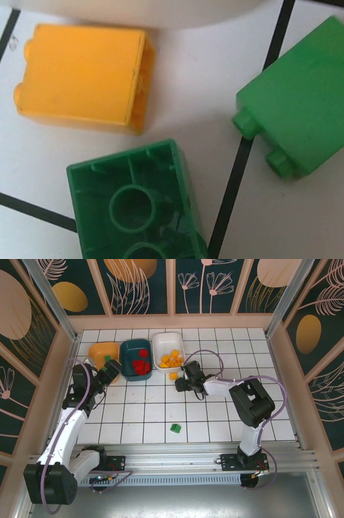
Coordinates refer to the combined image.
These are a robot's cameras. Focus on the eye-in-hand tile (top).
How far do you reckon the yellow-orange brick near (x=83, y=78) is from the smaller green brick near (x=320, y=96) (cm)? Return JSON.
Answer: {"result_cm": 7.2}
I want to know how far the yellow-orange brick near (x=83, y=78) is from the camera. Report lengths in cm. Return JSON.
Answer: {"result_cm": 11.2}
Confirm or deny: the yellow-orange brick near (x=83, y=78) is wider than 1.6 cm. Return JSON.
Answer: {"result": true}
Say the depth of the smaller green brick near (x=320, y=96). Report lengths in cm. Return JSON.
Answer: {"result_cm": 10.1}
